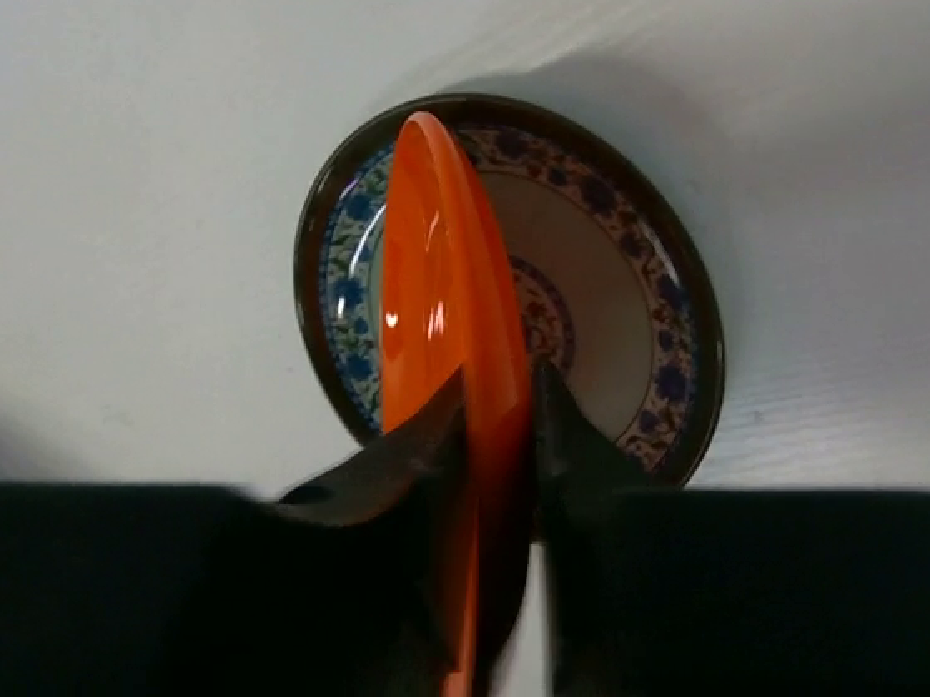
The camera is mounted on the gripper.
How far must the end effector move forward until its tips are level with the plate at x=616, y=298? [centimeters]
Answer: 4.1
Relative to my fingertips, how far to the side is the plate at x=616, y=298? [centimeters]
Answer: 3.3 to the right
